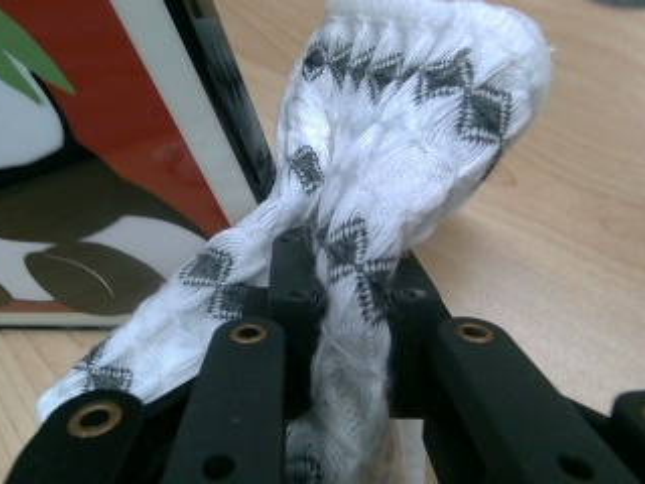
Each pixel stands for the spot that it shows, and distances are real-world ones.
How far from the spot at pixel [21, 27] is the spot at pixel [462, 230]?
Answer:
Around 136mm
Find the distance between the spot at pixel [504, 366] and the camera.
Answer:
Around 65mm
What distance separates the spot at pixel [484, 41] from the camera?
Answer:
Around 83mm
